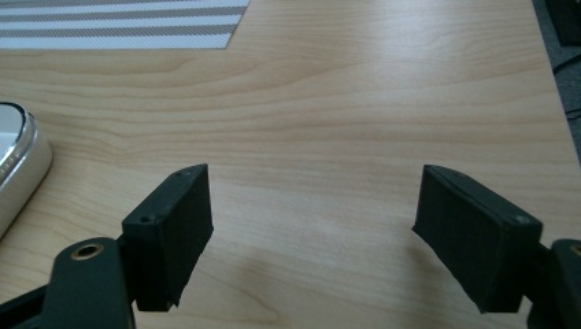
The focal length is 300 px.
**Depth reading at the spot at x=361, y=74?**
6.4 inches

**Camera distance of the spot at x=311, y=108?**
6.1 inches

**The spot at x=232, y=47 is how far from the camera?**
7.6 inches

